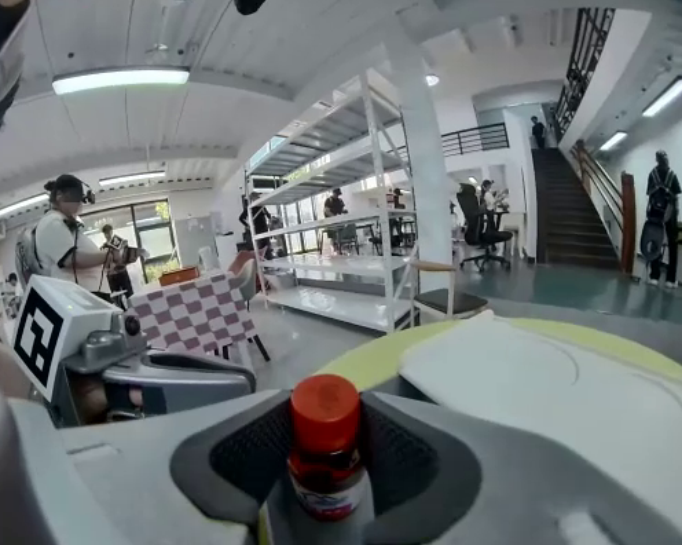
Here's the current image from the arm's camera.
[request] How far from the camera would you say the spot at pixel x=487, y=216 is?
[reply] 2287 mm
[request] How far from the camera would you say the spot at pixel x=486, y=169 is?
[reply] 4941 mm
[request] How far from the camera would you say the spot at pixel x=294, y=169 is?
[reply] 2660 mm
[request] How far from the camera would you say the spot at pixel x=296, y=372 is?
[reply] 1328 mm
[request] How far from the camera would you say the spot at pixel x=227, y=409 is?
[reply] 65 mm
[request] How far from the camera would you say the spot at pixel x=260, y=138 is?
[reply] 2983 mm
